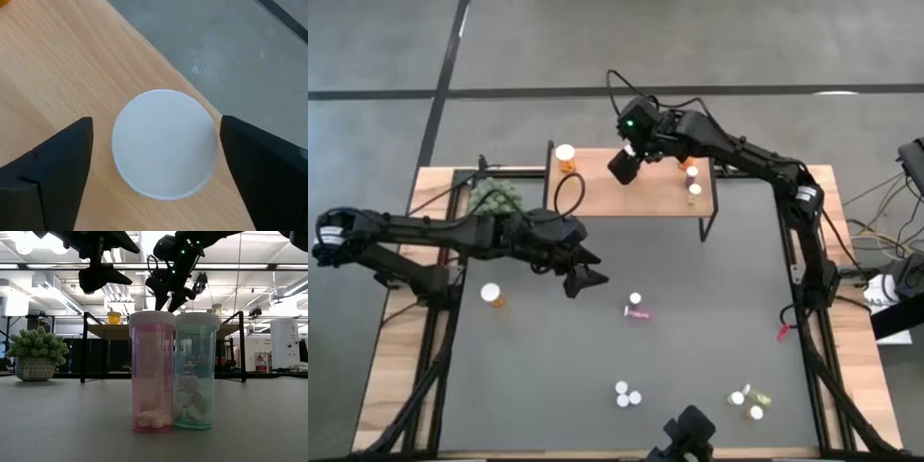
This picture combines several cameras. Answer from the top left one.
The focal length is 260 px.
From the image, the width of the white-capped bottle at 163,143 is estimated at 4.4 cm.
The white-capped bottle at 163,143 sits 10.6 cm from the camera.
